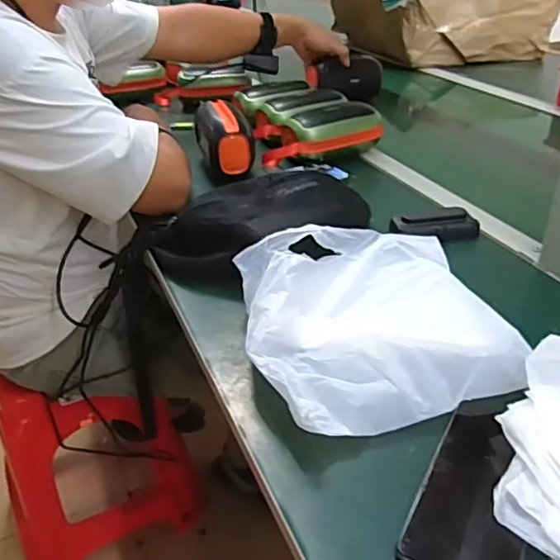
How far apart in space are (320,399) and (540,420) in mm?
168

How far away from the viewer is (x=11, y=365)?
0.89 m

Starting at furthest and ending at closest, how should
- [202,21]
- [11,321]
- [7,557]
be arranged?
1. [7,557]
2. [202,21]
3. [11,321]

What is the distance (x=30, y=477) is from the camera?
3.441 feet

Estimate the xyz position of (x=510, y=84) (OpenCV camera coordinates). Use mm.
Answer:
(607, -516, 1484)

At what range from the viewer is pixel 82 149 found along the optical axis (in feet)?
2.24

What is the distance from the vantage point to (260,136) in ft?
3.29

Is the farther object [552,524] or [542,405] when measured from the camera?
[542,405]

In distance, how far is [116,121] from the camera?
0.72 m

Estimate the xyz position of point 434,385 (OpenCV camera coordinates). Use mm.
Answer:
(127, 87, 464)

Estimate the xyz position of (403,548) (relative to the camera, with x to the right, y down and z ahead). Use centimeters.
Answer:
(8.1, 17.7, 37.0)

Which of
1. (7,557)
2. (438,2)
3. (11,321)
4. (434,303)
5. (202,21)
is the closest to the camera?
(434,303)

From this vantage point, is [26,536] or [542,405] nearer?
[542,405]

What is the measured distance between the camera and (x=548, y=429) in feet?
1.32

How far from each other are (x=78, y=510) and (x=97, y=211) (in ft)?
2.87

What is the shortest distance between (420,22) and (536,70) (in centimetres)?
35.1

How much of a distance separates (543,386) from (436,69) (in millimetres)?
1248

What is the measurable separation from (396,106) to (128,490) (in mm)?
1243

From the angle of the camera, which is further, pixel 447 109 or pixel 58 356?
pixel 447 109

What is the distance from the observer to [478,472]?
0.41 meters

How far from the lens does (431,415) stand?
0.46 m

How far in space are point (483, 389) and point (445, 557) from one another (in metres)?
0.15

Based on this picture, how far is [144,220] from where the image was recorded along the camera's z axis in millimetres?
801
